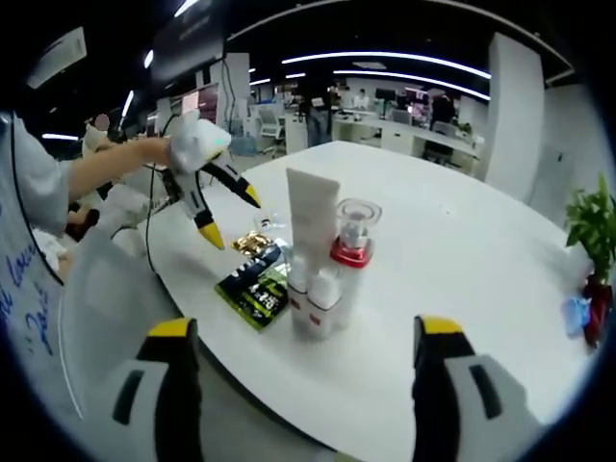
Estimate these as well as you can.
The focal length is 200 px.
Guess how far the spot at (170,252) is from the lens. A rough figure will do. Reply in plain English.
Roughly 36 cm from the viewpoint.

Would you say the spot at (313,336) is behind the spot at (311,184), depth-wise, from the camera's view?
yes

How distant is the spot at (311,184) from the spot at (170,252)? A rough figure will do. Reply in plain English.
My estimate is 36 cm.

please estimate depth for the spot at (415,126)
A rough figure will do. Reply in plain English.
I'd estimate 332 cm.

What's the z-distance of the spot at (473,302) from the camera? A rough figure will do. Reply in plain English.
The depth is 24 cm.

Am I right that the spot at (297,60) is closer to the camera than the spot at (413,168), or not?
no

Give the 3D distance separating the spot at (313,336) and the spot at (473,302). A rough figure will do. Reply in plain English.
I get 28 cm.

